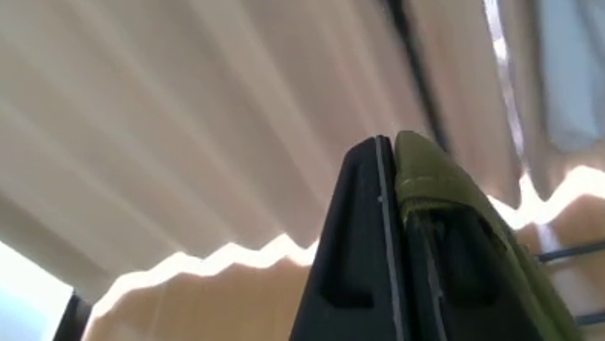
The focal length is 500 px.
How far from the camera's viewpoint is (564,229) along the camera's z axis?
3.657ft

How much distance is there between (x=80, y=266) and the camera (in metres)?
1.531

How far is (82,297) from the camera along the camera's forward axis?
1557 mm

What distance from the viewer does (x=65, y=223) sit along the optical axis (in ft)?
4.613

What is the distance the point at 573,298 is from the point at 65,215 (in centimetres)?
126.3

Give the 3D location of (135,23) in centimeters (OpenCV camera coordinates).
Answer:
(-28.6, -25.6, 90.8)

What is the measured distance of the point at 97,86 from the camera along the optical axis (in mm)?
1028

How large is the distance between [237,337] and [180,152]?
0.531 metres

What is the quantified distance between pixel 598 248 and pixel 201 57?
3.073ft

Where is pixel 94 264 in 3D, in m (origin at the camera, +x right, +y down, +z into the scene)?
(-0.617, 0.284, 1.567)

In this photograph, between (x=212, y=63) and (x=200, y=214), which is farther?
(x=200, y=214)

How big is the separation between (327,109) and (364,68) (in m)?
0.137

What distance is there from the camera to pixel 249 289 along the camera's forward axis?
4.698 ft

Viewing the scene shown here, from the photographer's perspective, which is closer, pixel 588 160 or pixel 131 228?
pixel 588 160

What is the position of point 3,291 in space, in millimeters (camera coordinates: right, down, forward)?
(-789, 322, 1413)

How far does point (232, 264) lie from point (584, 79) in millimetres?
1082

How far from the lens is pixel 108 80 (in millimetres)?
1015

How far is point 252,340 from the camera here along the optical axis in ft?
4.349

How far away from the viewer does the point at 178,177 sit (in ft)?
4.026

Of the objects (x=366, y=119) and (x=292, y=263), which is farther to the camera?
(x=292, y=263)

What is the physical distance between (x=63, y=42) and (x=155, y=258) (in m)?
0.753
